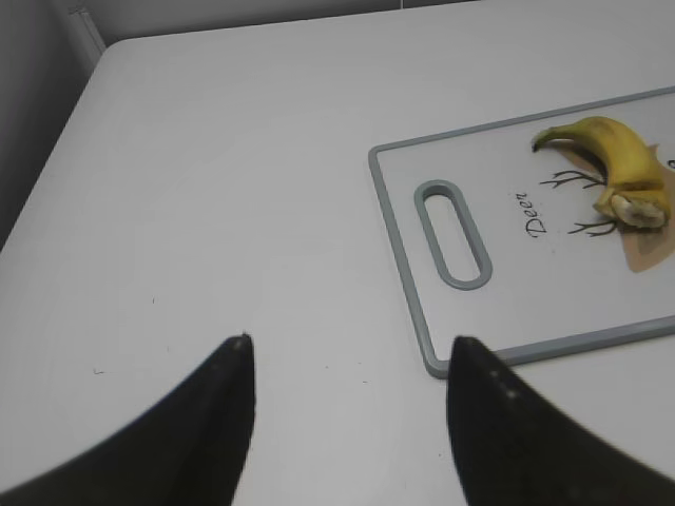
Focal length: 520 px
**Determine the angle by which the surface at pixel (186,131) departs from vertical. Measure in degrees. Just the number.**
90

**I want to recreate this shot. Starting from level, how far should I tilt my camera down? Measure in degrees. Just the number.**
52

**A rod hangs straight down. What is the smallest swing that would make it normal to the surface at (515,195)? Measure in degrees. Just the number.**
1

